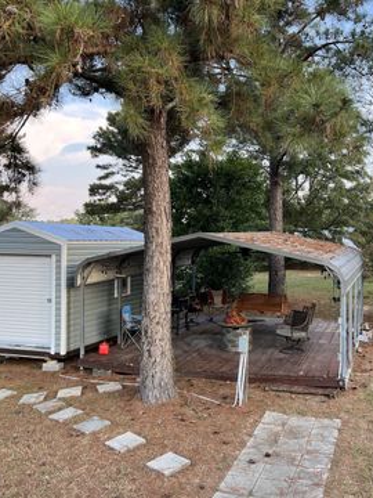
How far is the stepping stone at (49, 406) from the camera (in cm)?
565.2
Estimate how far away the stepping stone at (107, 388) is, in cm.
627.3
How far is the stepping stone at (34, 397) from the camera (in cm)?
595.7
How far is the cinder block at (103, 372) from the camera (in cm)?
699.2
